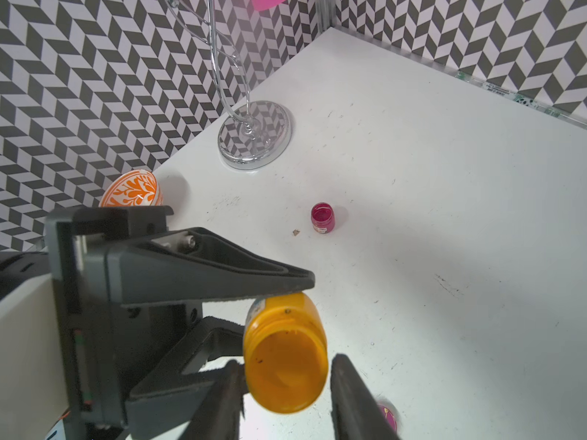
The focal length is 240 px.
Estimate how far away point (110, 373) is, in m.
0.10
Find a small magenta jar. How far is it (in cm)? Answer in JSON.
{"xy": [322, 218], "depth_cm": 35.8}
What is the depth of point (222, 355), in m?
0.14
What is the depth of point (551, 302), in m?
0.27
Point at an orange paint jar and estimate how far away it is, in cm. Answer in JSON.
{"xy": [283, 310], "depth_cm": 9.2}
